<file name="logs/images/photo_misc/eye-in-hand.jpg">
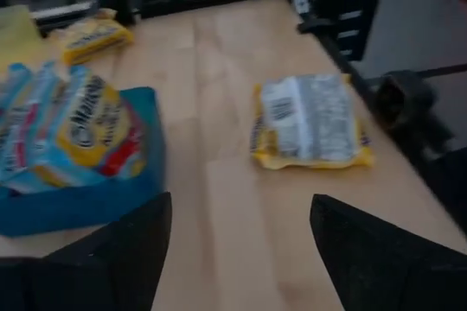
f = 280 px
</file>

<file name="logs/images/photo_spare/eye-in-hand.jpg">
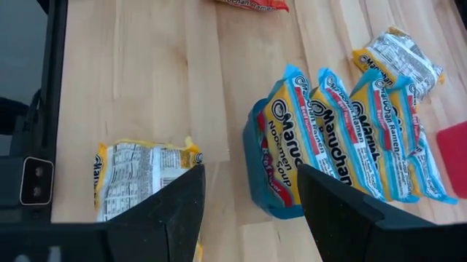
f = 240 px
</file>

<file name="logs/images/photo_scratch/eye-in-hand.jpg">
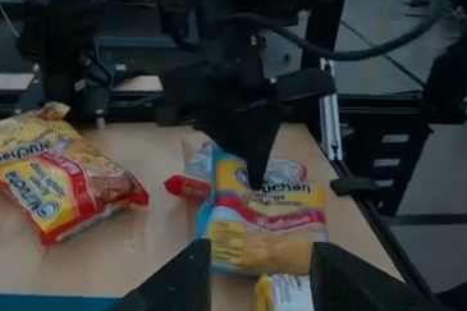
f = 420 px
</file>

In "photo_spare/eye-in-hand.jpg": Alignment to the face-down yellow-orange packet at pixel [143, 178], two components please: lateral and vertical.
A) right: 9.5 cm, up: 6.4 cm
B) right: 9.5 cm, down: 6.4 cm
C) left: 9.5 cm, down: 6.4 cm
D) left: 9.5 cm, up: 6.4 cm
C)
